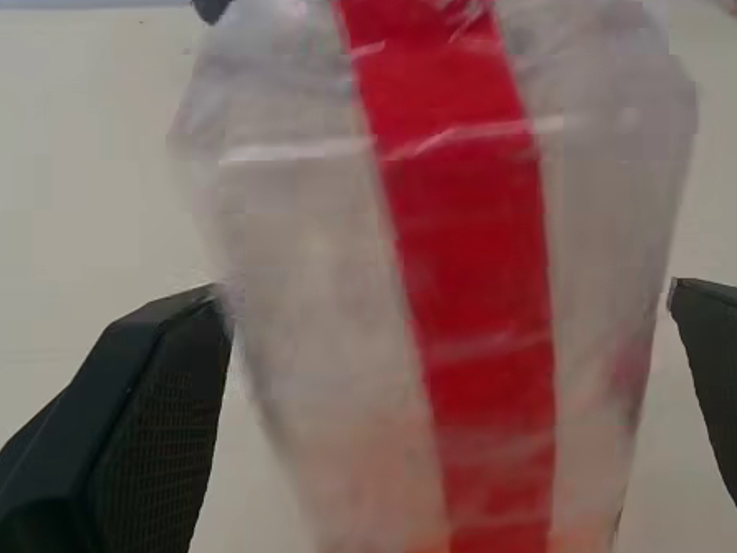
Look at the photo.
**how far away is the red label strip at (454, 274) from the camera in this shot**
0.067 m.

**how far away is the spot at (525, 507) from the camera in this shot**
0.084 m.

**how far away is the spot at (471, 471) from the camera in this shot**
0.081 m.

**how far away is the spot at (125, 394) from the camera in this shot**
0.068 m.

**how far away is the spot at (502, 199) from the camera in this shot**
0.063 m.

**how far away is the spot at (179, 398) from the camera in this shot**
0.079 m.

